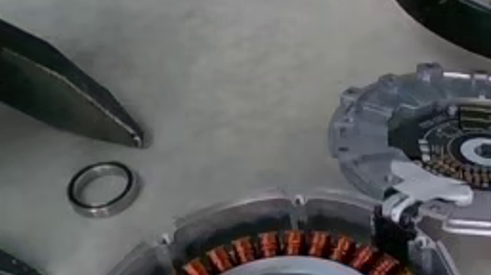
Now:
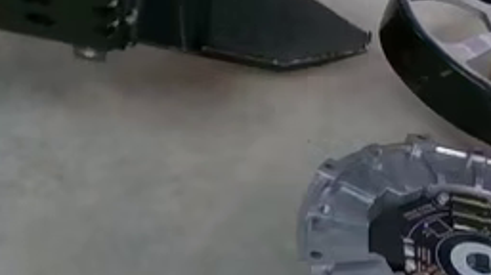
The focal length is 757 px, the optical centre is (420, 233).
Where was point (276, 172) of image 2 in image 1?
[313, 109]
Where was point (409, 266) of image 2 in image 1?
[425, 157]
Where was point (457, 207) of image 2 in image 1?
[464, 114]
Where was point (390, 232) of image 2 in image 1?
[407, 136]
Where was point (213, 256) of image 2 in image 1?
[267, 176]
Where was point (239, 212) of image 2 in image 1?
[286, 142]
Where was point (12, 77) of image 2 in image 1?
[92, 59]
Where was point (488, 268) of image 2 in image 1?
out of view
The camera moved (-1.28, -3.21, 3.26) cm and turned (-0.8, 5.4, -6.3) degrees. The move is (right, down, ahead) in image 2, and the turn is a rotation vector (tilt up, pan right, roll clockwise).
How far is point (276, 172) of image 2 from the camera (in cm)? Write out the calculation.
Match in image 1: (313, 109)
Lens distortion: small
Corrected for the turn = (313, 109) rotated by (0.8, -5.4, 6.3) degrees = (254, 81)
Parallax in y = 81 - 172 = -91 px
Pixels from centre = 81 - 233 = -152 px
Depth = (focal length × move down - pixels from centre × move ahead) / parallax = (757 × (-3.21) - (-152) × 3.26) / (-91) = (-2429.97 - (-495.52)) / (-91) = -1934.45 / (-91) = 21.3 cm
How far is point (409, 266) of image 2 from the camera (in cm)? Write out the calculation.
Match in image 1: (425, 157)
Lens distortion: small
Corrected for the turn = (425, 157) rotated by (0.8, -5.4, 6.3) degrees = (363, 143)
Parallax in y = 143 - 266 = -123 px
Pixels from centre = 143 - 233 = -90 px
Depth = (focal length × move down - pixels from centre × move ahead) / parallax = (757 × (-3.21) - (-90) × 3.26) / (-123) = (-2429.97 - (-293.4)) / (-123) = -2136.57 / (-123) = 17.4 cm
